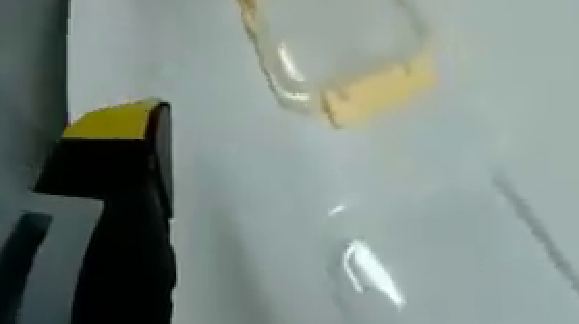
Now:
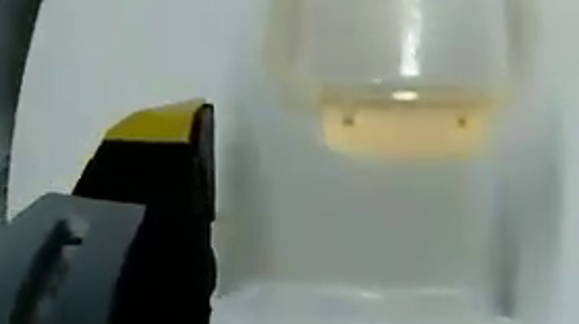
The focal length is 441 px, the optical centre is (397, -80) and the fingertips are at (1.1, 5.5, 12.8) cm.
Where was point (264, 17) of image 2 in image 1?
[259, 66]
